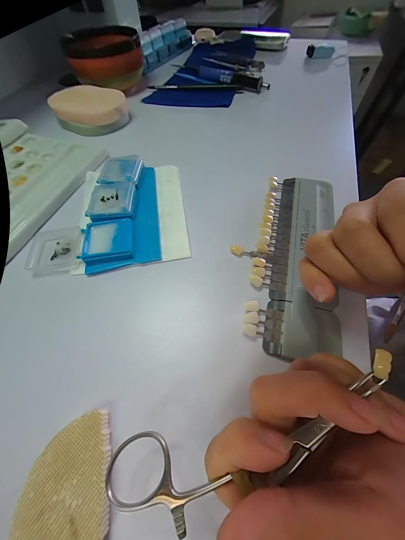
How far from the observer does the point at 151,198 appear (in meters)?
0.220

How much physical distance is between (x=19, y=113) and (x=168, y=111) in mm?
368

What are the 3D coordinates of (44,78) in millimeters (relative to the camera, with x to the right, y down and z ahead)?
(-310, -376, 404)

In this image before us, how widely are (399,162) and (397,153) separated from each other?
0.063 metres

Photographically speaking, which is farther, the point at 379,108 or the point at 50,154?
the point at 379,108

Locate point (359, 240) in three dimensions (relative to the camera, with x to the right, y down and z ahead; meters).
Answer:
(0.076, -0.014, 0.099)

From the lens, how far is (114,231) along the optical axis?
0.187 meters

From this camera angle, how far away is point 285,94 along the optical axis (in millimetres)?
523

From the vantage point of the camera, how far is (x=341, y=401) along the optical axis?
0.245ft

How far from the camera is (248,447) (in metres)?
0.076

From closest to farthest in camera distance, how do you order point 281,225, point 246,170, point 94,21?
point 281,225
point 94,21
point 246,170

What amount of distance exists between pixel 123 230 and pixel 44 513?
0.584 ft

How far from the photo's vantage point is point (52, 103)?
291 millimetres

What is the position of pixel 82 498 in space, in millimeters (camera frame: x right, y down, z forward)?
(-59, 113, 102)

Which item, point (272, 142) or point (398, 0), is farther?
point (398, 0)

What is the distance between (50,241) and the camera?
0.198 meters

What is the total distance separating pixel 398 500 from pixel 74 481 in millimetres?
138

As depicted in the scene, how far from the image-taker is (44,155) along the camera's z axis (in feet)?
0.833

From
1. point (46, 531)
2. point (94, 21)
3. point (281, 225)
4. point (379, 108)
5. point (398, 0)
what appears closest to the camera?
point (46, 531)

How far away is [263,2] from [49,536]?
1.679m

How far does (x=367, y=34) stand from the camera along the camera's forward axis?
0.973 meters

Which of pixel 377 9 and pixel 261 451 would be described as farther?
pixel 377 9

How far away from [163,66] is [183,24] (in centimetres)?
14.0
